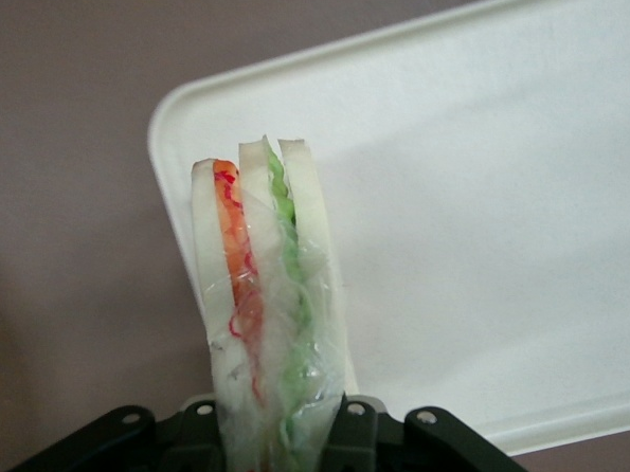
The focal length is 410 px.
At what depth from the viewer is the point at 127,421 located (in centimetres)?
11.0

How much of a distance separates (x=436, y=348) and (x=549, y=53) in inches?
7.25

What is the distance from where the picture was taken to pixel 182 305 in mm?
260

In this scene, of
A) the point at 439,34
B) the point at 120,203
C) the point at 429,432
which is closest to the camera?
the point at 429,432

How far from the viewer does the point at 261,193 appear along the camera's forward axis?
5.68 inches

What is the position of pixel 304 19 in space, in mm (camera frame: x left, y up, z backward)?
(6, 121, -233)

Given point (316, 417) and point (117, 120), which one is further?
point (117, 120)

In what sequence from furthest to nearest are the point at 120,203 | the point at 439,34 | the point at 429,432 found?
the point at 120,203, the point at 439,34, the point at 429,432

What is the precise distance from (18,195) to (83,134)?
0.056 metres

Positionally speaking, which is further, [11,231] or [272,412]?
[11,231]

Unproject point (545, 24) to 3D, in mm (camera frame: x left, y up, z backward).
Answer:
(-128, 117, -226)

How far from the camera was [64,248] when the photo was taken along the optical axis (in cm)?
25.7

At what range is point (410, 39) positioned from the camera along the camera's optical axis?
0.230 metres

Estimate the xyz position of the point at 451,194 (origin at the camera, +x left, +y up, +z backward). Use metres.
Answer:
(-0.081, 0.025, -0.242)

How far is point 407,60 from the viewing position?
23.2cm

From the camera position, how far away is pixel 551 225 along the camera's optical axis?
0.799 ft

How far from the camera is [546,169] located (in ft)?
0.782

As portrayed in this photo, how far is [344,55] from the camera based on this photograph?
0.764 ft

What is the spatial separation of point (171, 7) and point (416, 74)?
0.143 meters

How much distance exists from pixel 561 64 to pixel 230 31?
0.188 meters

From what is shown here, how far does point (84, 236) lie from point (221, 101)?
0.393 feet

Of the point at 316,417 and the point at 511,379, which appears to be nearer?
the point at 316,417

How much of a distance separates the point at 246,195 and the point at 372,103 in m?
0.124
